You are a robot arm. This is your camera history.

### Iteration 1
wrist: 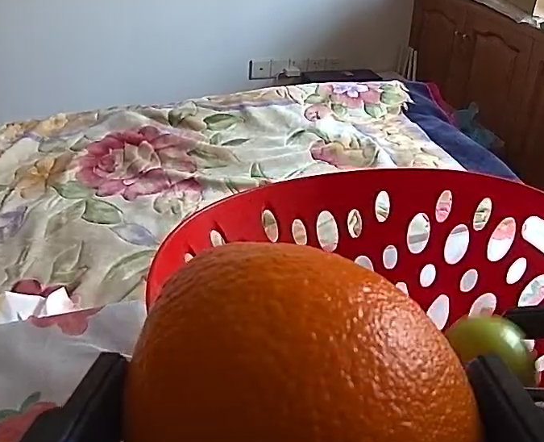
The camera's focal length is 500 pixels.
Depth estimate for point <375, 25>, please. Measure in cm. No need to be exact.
207 cm.

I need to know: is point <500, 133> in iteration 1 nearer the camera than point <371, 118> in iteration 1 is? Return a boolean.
False

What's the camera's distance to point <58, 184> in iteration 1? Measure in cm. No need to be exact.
96 cm or so.


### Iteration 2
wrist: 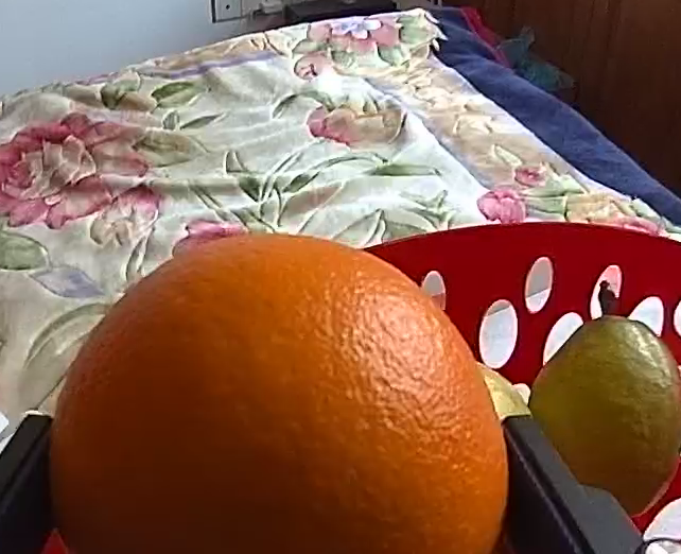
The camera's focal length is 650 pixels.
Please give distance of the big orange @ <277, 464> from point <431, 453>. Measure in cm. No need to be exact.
Just about 2 cm.

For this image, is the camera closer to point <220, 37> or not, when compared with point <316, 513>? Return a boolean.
False

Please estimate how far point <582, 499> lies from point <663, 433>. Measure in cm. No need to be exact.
Close to 12 cm.

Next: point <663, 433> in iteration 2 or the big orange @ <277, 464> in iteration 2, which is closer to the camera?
Going with the big orange @ <277, 464> in iteration 2.

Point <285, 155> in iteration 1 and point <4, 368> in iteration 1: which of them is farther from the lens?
My answer is point <285, 155> in iteration 1.

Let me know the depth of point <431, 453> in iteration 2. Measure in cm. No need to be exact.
About 8 cm.

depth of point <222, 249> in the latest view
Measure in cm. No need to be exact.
Around 10 cm.

